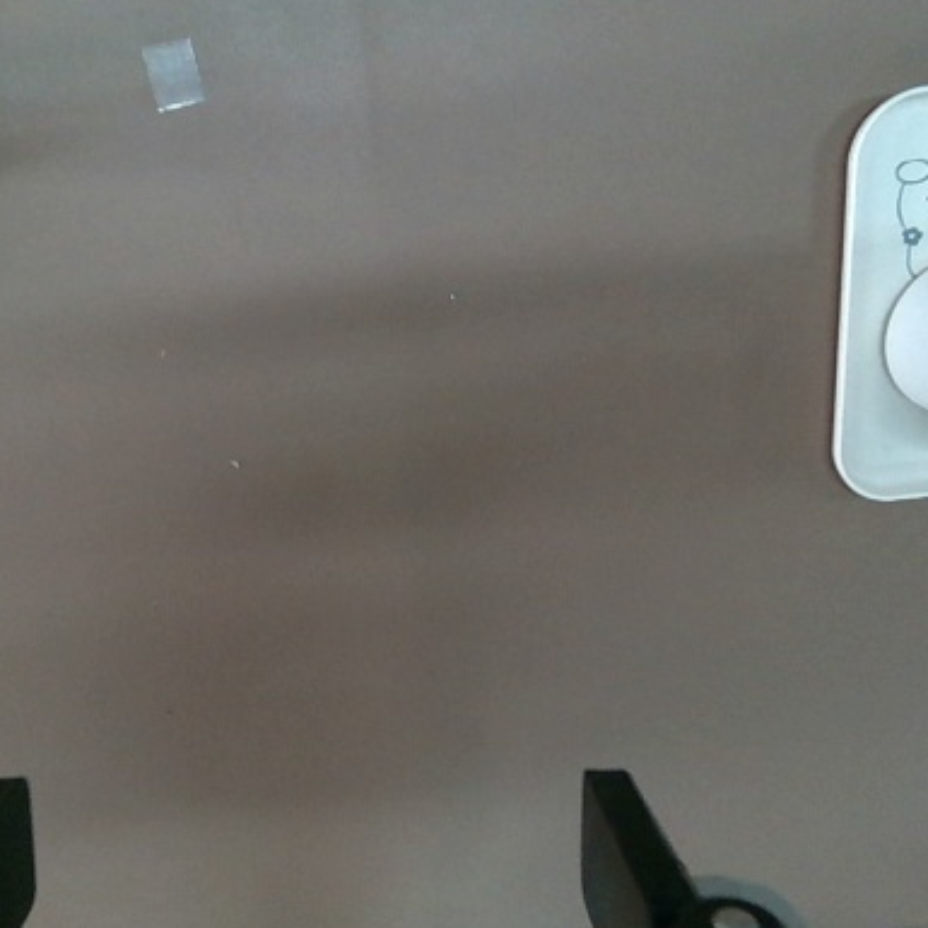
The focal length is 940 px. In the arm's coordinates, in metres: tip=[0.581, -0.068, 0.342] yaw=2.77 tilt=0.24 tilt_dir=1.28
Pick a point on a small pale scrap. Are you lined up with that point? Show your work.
Small pale scrap: at (167, 63)
Spot straight below the gripper: (336, 348)
Gap right in the image ≈ -0.077 m
Gap up in the image ≈ 0.143 m
Image right, in the arm's axes = (cos(yaw), sin(yaw)) = (cos(2.77), sin(2.77)) = (-0.932, 0.363)
Image up, in the arm's axes = (-sin(yaw), cos(yaw)) = (-0.363, -0.932)
Move = gap right × image right + gap up × image up = -0.077 × (-0.932, 0.363) + 0.143 × (-0.363, -0.932) = (0.020, -0.161) m
Target = tip + move = (0.581, -0.068) + (0.020, -0.161) = (0.601, -0.229) m
Distance to move = √(0.020² + (-0.161)²) = 0.162 m
Lined up (within 0.02 m)? 0.162 ≥ 0.02, so no
